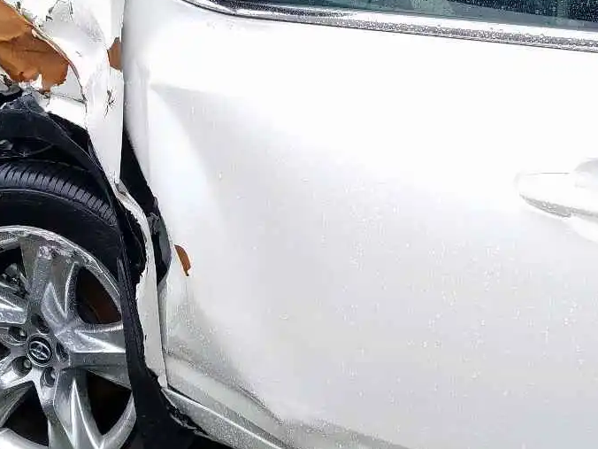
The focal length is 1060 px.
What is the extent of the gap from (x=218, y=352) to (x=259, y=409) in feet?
0.41

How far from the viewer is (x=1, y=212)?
7.64ft

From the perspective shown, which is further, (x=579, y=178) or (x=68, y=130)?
(x=68, y=130)

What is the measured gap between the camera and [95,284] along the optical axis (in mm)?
2439

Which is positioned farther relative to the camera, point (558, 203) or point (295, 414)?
point (295, 414)

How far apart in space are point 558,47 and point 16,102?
1266 mm

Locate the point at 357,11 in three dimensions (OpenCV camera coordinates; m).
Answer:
(0.10, -0.35, 1.73)

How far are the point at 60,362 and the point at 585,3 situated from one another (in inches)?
56.7

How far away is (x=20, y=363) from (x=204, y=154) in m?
0.92

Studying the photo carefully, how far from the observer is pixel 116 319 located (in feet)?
8.05

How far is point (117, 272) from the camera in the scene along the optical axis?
221cm

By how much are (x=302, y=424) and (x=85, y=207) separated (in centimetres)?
66

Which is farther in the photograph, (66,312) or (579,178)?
(66,312)

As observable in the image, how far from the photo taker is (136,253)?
6.96 feet

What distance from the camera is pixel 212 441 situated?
7.90ft

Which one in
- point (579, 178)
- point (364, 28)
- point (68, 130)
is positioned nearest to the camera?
point (579, 178)

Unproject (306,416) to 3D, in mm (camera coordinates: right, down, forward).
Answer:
(15, 324, 1838)

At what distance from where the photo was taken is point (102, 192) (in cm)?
219

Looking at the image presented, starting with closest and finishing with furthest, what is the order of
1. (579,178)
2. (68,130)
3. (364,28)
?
(579,178), (364,28), (68,130)

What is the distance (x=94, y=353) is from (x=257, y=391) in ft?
1.85

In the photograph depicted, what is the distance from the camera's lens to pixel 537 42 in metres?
1.51

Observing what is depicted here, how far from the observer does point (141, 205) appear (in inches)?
80.3

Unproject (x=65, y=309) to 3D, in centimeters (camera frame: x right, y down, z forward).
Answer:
(-51, 18, 239)
